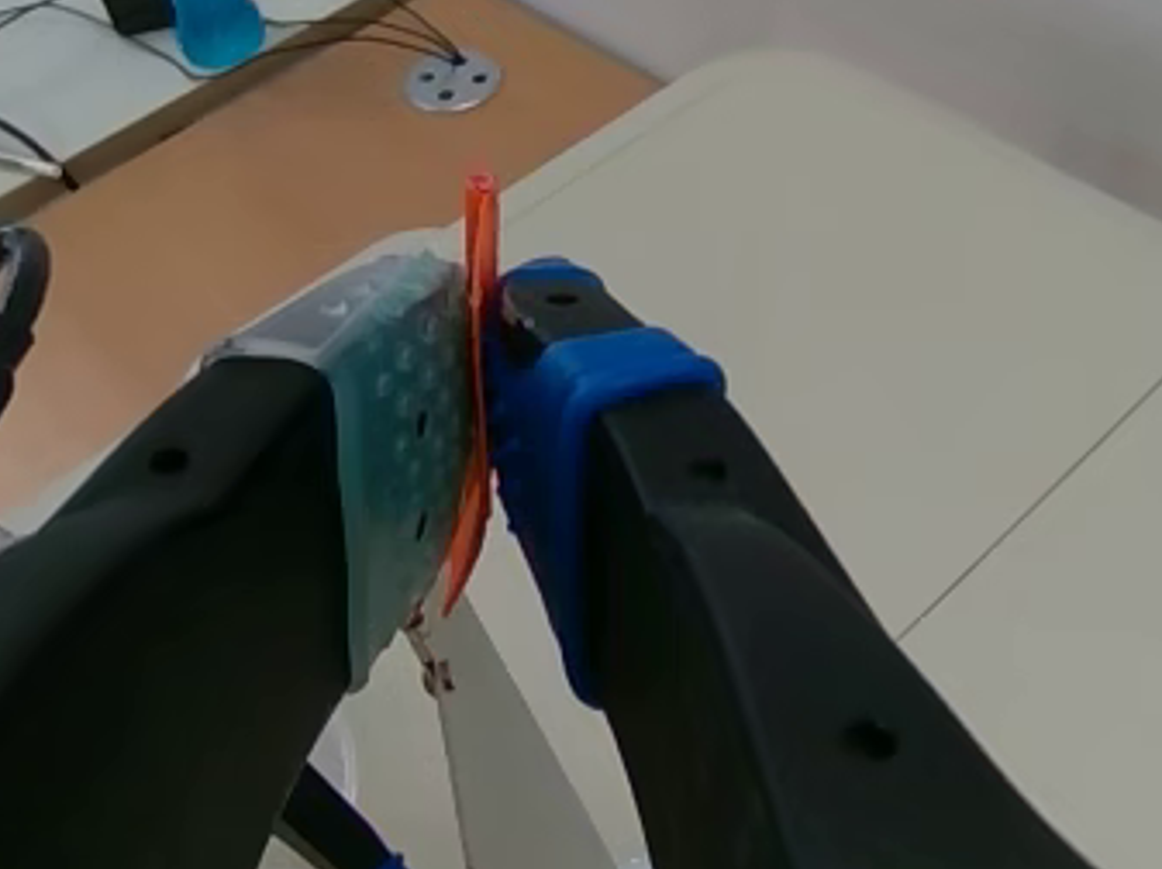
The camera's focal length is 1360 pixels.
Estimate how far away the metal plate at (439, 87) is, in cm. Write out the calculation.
Real size ≈ 7.5 cm
Opposite edges: (407, 95), (501, 70)
Size in the image = √((501 − 407)² + (95 − 70)²) = 97 px
Distance = focal length × real size / size in the image = 1360 × 7.5 / 97 = 105.2 cm
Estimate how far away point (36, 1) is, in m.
1.180
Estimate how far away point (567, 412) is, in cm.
10.2
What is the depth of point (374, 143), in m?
1.010
